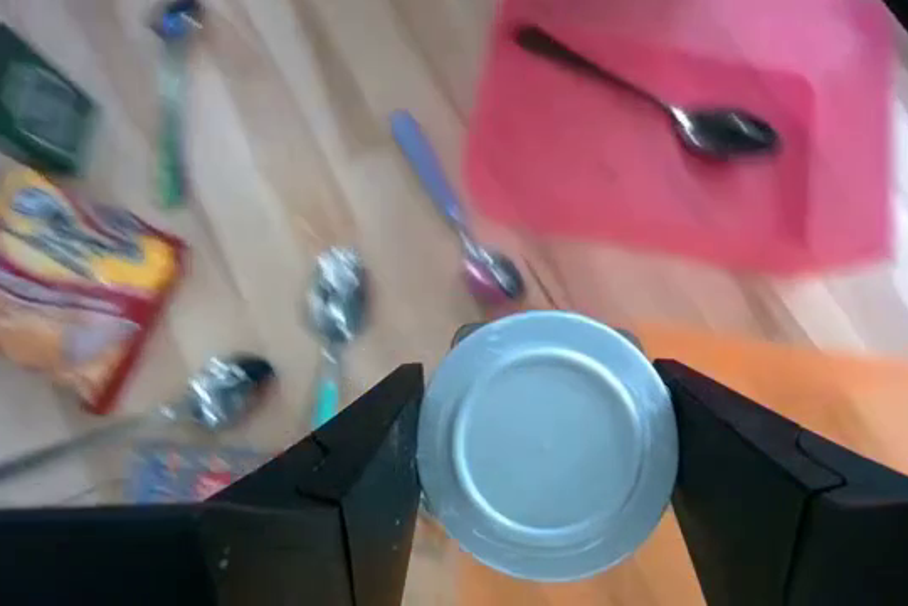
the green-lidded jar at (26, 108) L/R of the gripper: left
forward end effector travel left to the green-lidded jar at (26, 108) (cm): 24.4
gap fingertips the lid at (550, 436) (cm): 1.9
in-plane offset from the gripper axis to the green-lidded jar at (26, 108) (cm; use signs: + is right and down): -29.1, -4.8
